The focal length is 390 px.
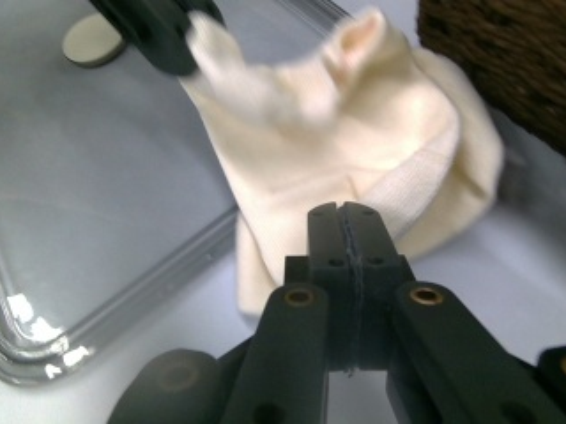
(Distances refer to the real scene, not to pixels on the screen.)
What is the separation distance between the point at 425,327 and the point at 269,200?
62mm

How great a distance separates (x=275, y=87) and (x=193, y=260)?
77 mm

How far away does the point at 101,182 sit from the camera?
0.572 ft

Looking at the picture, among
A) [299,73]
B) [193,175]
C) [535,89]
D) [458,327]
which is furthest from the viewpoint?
[193,175]

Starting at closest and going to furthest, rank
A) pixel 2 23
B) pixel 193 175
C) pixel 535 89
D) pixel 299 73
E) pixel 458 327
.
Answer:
pixel 458 327 → pixel 299 73 → pixel 535 89 → pixel 193 175 → pixel 2 23

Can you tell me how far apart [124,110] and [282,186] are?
4.59 inches

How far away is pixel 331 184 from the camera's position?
0.360 feet

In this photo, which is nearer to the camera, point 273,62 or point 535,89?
point 535,89

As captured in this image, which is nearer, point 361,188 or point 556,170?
point 361,188

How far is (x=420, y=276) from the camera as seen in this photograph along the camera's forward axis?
0.398 feet

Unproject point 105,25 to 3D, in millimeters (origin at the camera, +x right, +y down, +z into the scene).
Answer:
(-96, -101, 213)

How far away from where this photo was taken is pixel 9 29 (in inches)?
9.35

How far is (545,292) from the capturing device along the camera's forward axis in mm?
118

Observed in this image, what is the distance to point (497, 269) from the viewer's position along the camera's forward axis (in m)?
0.124

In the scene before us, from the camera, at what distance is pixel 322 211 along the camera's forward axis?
0.093 m

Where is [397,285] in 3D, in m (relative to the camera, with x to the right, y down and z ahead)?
(0.022, 0.014, 0.072)

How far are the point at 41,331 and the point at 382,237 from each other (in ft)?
0.451

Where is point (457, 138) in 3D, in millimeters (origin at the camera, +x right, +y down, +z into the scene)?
(45, -19, 95)

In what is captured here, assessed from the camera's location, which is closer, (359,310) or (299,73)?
(359,310)

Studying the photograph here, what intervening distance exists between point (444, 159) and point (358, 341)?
0.166 ft

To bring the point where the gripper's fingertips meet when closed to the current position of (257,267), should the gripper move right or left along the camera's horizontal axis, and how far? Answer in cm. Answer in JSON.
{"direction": "left", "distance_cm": 2.3}

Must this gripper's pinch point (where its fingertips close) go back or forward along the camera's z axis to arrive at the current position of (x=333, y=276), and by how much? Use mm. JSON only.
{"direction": "back", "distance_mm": 38}

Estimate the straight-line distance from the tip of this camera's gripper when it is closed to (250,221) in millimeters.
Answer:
25

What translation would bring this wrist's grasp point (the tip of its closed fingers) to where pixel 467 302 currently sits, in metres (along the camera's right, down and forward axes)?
(0.045, 0.024, 0.010)

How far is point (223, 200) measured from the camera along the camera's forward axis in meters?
0.157

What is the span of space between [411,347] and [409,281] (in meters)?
0.014

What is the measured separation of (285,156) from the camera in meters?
0.111
